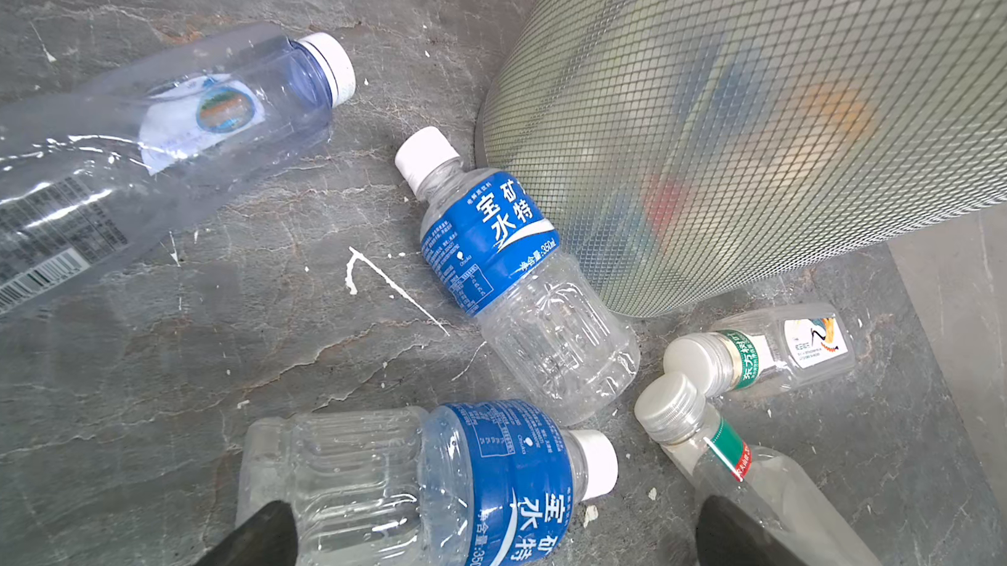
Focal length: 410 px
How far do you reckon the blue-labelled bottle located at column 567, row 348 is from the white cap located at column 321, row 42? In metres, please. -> It comes to 0.188 metres.
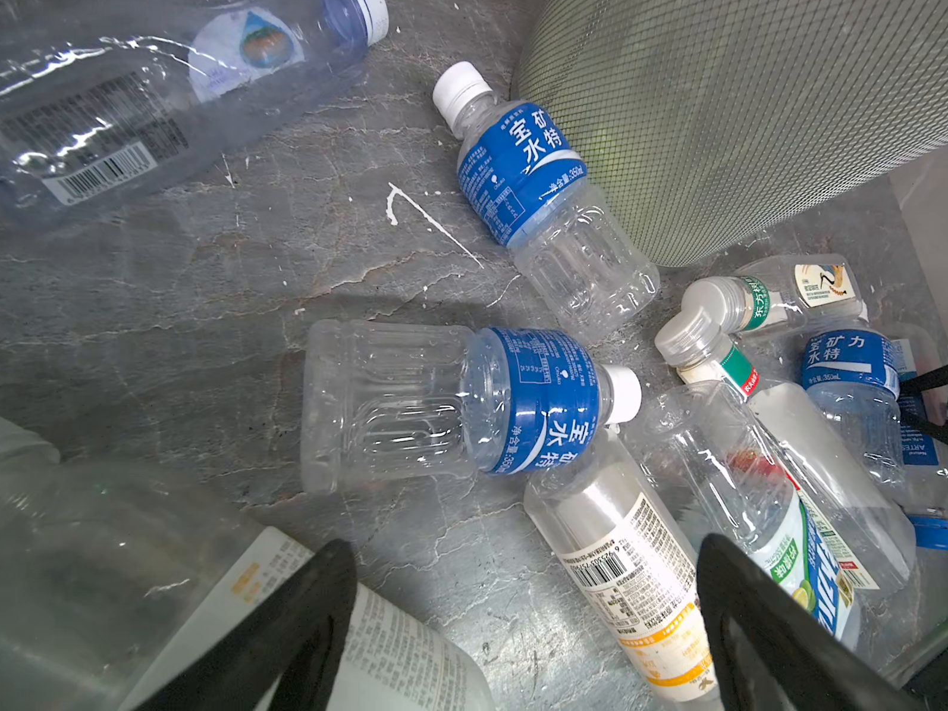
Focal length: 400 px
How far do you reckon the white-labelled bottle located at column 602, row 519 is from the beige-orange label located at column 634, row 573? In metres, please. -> It comes to 0.027 metres.
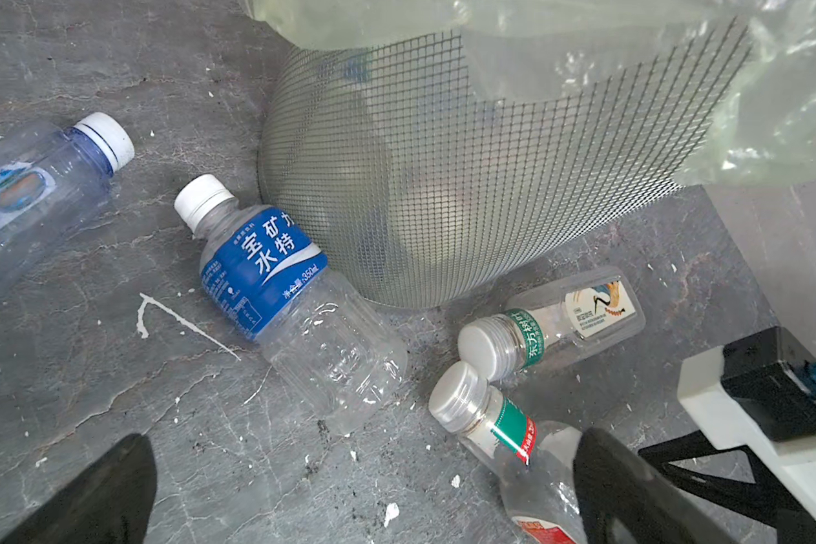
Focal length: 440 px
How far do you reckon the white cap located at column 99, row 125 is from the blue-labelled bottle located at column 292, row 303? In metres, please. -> It comes to 0.148 metres.
